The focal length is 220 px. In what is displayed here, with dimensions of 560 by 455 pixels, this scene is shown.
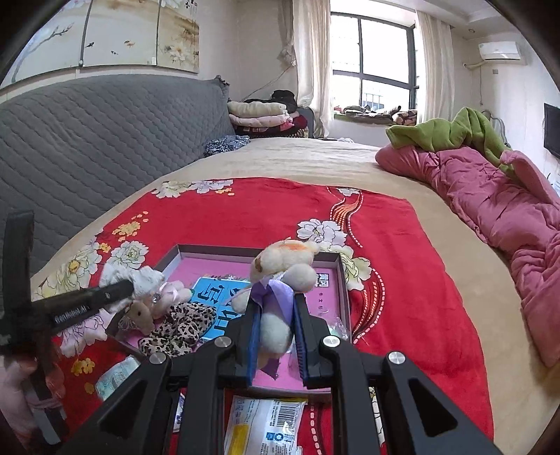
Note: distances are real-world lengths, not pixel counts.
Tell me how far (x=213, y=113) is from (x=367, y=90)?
266.7 cm

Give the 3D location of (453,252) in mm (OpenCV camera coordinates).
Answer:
(412, 17, 382)

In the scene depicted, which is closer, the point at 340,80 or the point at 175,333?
the point at 175,333

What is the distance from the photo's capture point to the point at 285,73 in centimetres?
204.4

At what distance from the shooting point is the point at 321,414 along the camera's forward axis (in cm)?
16.4

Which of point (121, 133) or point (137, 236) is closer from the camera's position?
point (137, 236)

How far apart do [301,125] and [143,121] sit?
1.642 m

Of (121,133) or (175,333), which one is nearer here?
(175,333)

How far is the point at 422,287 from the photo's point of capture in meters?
0.295

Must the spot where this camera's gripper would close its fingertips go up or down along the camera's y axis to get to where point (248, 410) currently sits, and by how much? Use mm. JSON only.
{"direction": "down", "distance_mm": 121}

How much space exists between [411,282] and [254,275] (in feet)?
0.953

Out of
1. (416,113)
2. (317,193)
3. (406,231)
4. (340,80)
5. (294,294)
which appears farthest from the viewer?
(340,80)

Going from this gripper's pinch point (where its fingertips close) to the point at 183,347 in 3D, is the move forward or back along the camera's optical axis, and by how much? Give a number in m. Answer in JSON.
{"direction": "forward", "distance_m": 0.069}

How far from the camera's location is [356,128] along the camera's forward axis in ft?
7.660

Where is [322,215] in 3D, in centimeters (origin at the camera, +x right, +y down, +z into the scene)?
(10.5, -6.9, 49.3)

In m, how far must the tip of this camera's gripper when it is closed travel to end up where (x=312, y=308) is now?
0.170

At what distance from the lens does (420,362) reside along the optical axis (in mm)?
198

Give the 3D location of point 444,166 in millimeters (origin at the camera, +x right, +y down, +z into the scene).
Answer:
(676, -319, 635)

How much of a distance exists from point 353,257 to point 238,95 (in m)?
2.552

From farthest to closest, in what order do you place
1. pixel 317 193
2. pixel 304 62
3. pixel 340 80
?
pixel 340 80, pixel 304 62, pixel 317 193

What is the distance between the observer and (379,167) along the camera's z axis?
92.2 centimetres

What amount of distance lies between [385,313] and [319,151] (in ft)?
3.733

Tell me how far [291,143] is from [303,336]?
4.951 ft

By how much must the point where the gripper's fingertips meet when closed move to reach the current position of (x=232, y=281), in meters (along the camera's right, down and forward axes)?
(-0.074, 0.022, 0.208)

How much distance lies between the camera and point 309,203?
1.768 ft

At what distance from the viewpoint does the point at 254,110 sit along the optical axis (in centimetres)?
157.4

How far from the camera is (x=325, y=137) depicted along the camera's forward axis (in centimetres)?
218.1
